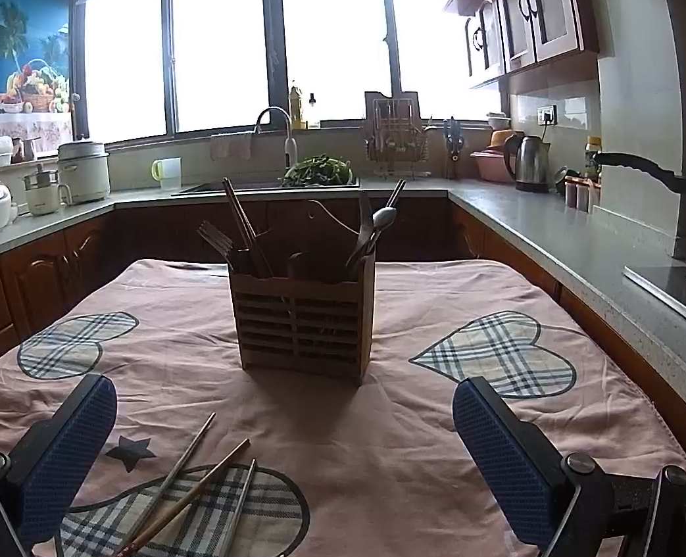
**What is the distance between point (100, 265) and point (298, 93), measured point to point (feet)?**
~4 ft

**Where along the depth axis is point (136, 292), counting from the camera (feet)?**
Maybe 2 ft.

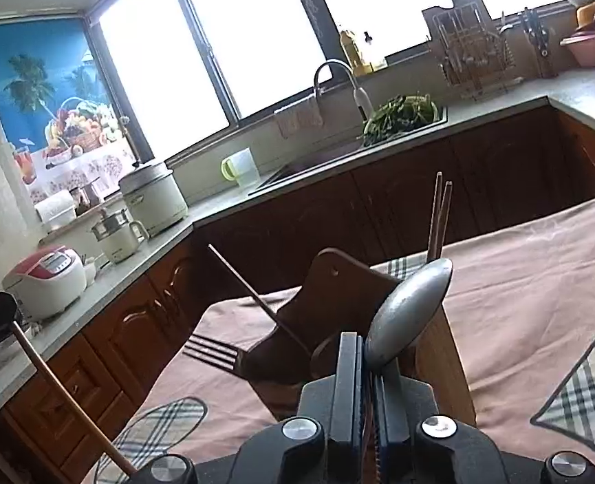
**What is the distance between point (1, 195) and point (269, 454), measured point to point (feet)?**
~6 ft

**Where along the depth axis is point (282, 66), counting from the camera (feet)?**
Maybe 7 ft.

